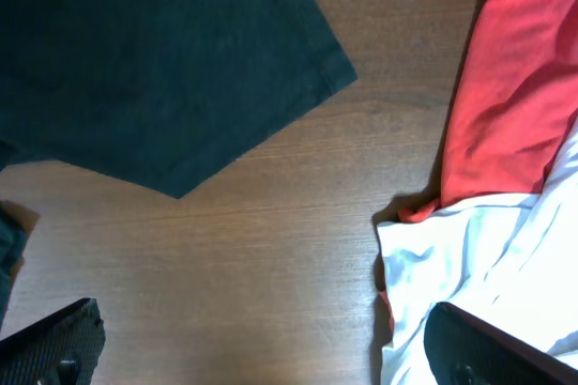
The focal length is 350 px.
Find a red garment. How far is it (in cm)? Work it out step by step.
Location: (536, 65)
Endpoints: (458, 92), (565, 134)
Apparent span = √((565 - 458)² + (134 - 92)²) = 115 px
Physical span ≈ 8.9 cm
Depth = focal length · physical span / apparent span = 350 · 8.9 / 115 = 27.1 cm
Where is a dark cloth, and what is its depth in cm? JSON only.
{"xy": [136, 89], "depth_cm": 27.7}
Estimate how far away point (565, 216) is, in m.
0.270
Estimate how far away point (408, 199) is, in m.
0.293
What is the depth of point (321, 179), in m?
0.291
